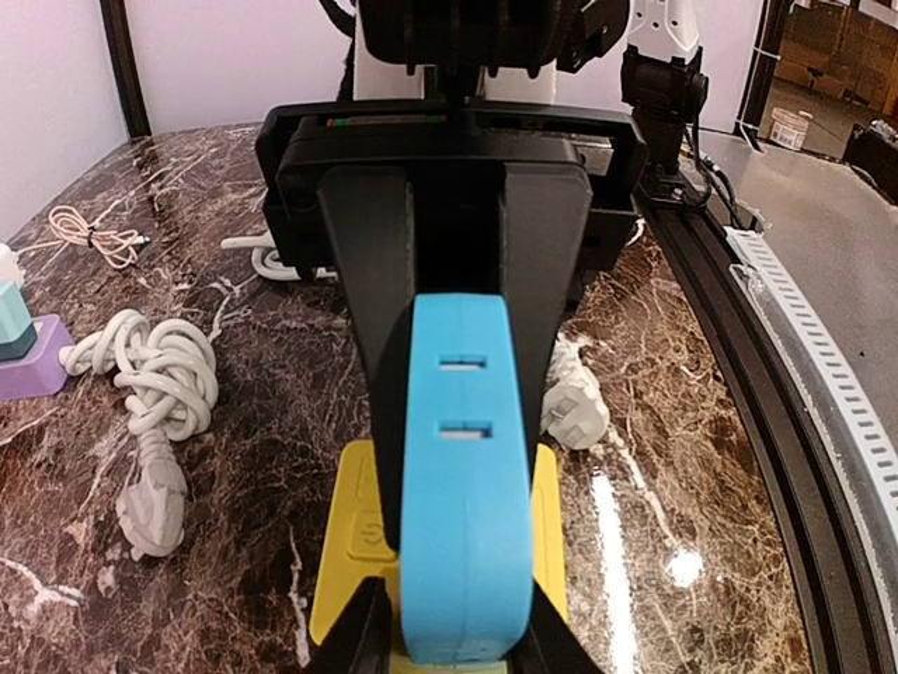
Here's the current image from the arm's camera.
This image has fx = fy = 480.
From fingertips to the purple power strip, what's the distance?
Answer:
29.9 centimetres
